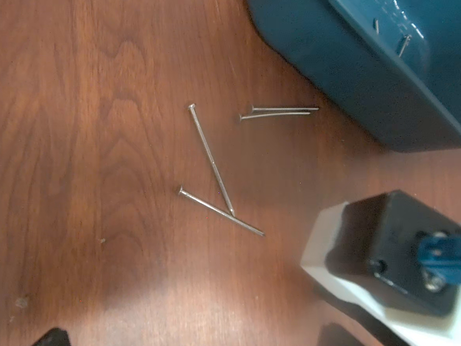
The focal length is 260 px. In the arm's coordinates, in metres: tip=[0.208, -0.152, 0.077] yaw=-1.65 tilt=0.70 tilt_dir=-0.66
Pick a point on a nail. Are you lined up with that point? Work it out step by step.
Nail: pixel (180, 191)
Where the gripper would land if lowered straight down: (150, 282)
Offset right in the picture ~ 0.018 m
Offset up in the picture ~ 0.051 m
Picture right, in the arm's axes = (cos(yaw), sin(yaw)) = (cos(-1.65), sin(-1.65)) = (-0.079, -0.997)
Picture up, in the arm's axes = (-sin(yaw), cos(yaw)) = (0.997, -0.079)
Move = offset right * picture right + offset up * picture up = 0.018 * (-0.079, -0.997) + 0.051 * (0.997, -0.079) = (0.049, -0.022) m
Target = tip + move = (0.208, -0.152) + (0.049, -0.022) = (0.257, -0.174) m
Length of the move = sqrt(0.049**2 + (-0.022)**2) = 0.054 m
Lined up (within 0.02 m)? 0.054 >= 0.02, so no
